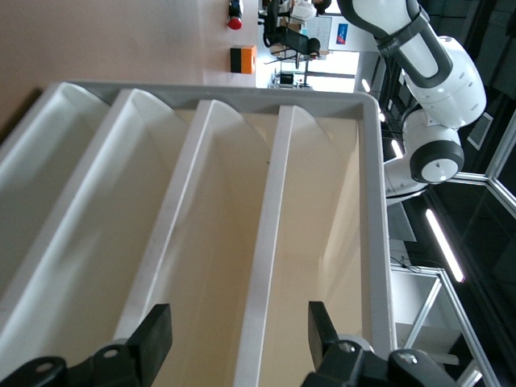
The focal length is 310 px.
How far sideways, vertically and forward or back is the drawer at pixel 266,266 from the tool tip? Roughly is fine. 1 centimetre to the right; 2 centimetres up; 2 centimetres forward.
